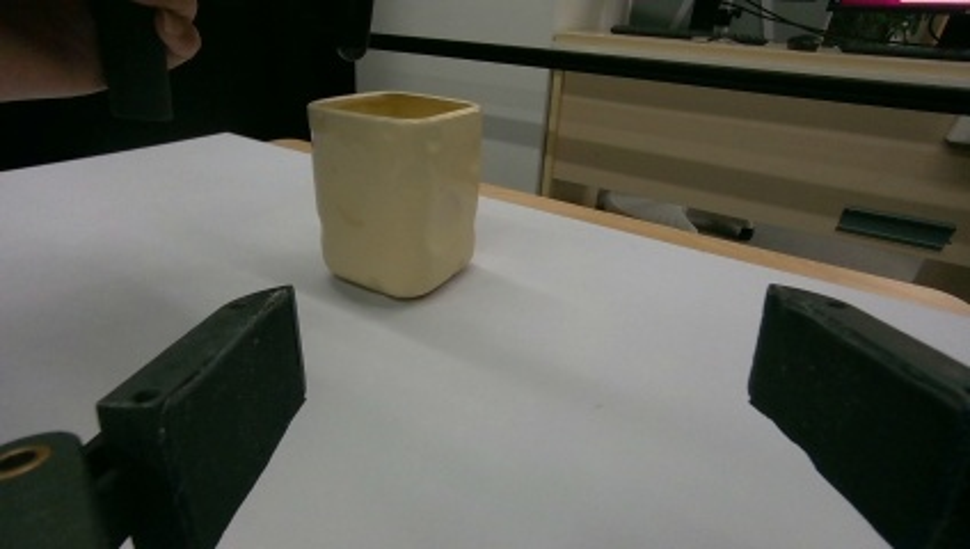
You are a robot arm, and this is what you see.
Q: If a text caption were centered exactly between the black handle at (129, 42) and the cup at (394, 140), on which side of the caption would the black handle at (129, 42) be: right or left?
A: left
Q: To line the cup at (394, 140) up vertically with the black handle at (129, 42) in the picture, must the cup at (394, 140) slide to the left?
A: yes
